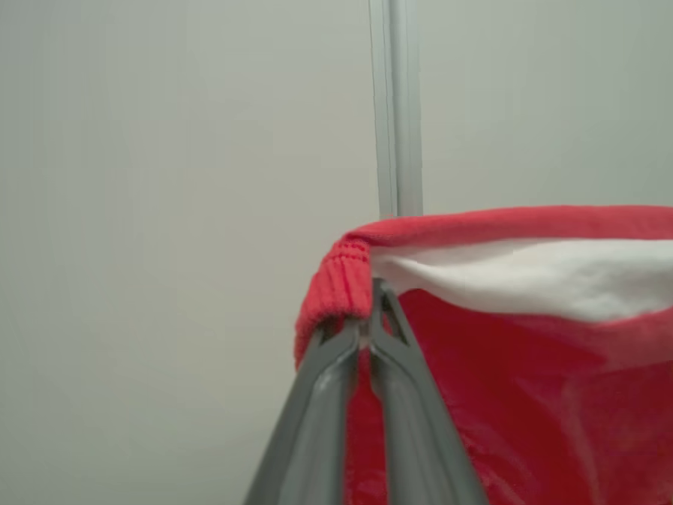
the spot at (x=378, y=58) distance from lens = 45.4 cm
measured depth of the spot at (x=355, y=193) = 47.5 cm
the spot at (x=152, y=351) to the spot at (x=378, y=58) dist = 42.7 cm
